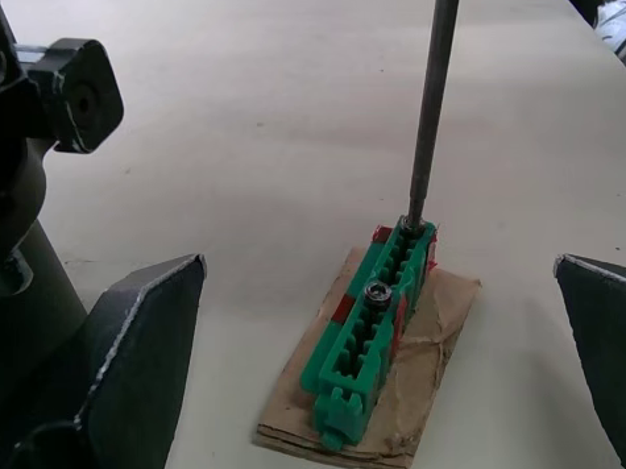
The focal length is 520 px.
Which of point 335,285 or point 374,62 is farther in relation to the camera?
point 374,62

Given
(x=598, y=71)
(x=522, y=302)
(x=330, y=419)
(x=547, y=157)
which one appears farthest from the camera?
(x=598, y=71)

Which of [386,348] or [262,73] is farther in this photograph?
[262,73]

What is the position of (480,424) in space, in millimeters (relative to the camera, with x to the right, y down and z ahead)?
(29, 33, 89)

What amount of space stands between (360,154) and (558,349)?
0.080m

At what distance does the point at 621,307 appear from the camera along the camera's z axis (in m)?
0.077

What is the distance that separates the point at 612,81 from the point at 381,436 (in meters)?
0.168

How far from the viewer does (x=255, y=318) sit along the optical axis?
0.362 ft

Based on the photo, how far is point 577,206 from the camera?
0.132m

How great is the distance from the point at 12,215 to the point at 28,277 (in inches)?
0.55

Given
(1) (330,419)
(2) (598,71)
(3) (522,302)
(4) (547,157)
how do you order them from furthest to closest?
(2) (598,71) > (4) (547,157) > (3) (522,302) > (1) (330,419)

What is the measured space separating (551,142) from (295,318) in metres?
0.100

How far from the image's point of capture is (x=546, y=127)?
16.3 cm

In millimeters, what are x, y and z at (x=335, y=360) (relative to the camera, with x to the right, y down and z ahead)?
(4, 21, 85)

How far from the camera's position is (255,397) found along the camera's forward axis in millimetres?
96

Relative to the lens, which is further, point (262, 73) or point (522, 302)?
point (262, 73)

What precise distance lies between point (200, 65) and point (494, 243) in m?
0.139

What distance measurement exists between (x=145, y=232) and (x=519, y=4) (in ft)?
0.718

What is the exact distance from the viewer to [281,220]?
0.439ft

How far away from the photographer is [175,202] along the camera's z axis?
142 millimetres

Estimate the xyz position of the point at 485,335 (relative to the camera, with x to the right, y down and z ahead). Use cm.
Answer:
(3.5, 2.1, 10.4)

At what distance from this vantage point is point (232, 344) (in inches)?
4.15

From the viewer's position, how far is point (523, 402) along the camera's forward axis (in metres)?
0.092
